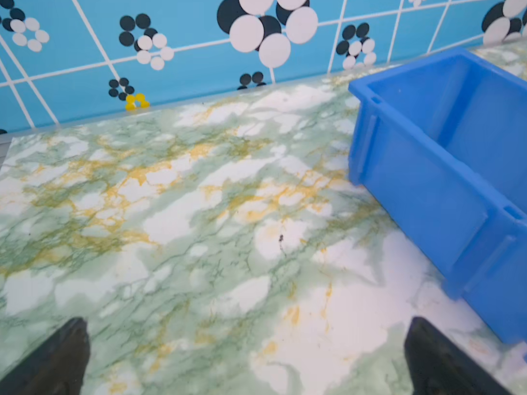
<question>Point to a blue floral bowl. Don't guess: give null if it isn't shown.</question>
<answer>null</answer>
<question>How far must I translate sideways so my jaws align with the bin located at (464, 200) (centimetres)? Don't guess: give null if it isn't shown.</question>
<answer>right 17.4</answer>
